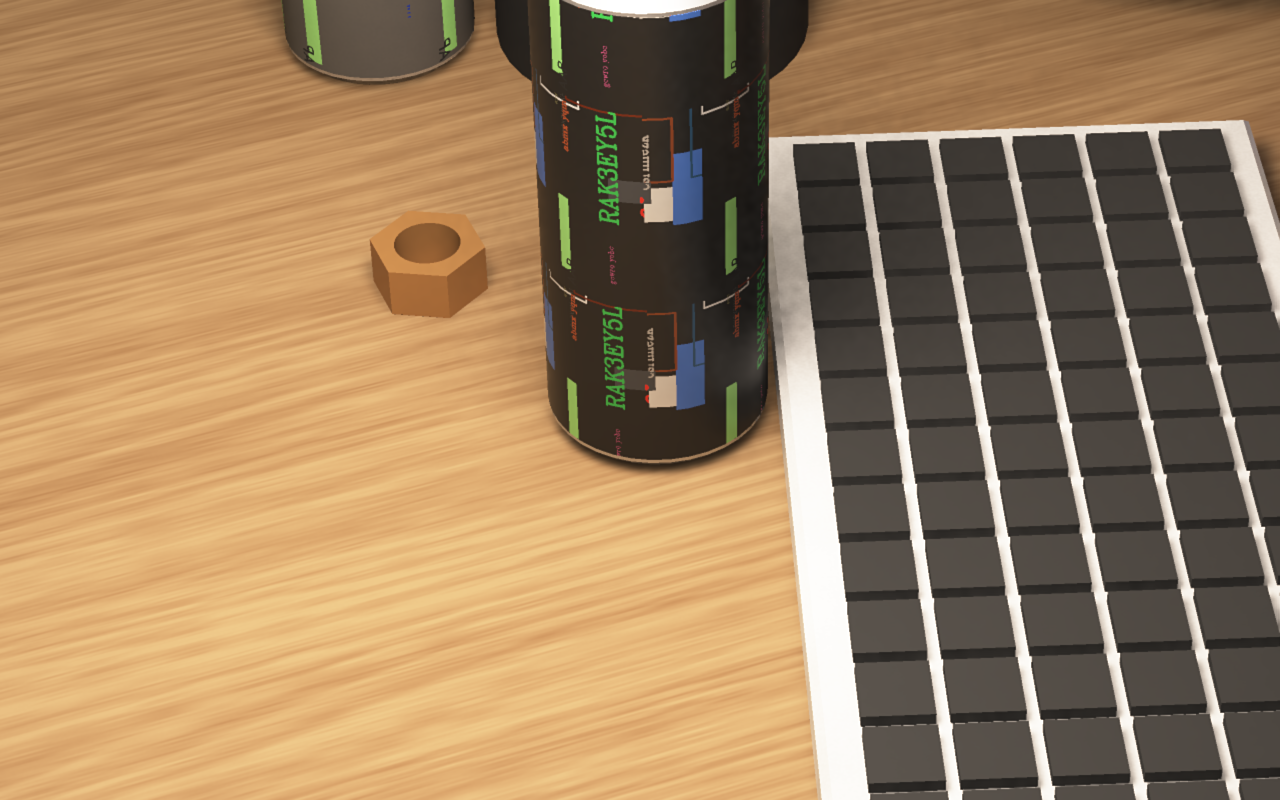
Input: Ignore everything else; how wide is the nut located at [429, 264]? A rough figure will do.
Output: 28 mm
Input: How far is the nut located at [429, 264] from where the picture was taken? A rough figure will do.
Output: 806 mm
